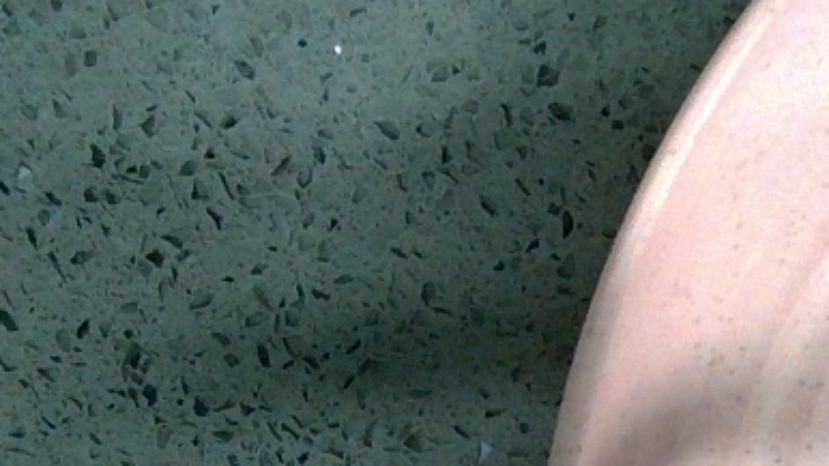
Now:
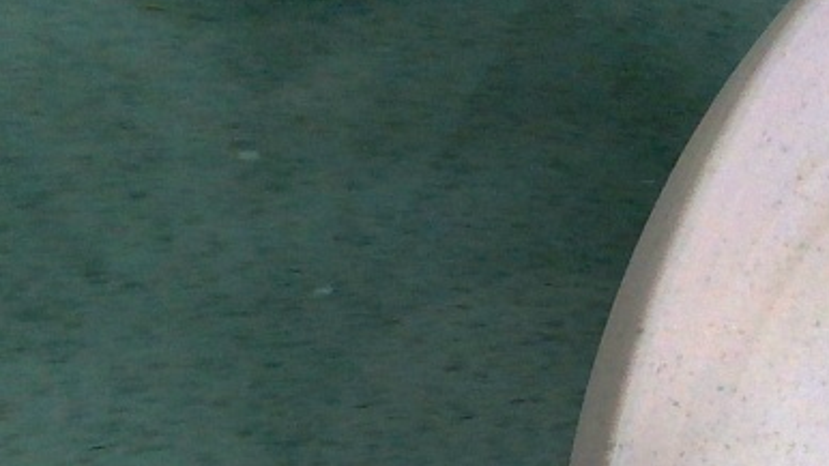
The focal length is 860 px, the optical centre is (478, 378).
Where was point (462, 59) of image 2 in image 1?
out of view
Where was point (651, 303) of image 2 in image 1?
moved
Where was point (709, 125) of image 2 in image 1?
moved
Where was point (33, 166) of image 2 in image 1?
out of view
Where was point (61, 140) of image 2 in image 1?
out of view
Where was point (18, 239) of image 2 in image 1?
out of view
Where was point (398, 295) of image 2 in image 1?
out of view
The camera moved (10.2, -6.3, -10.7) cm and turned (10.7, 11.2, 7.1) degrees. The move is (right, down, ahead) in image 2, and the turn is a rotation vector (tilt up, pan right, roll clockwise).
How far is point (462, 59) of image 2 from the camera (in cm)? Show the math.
In image 1: out of view, so can't triangulate
Depth by eye ≈ 27.5 cm
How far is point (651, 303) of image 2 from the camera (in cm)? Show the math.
In image 1: it moved, so can't triangulate
Depth by eye ≈ 8.5 cm
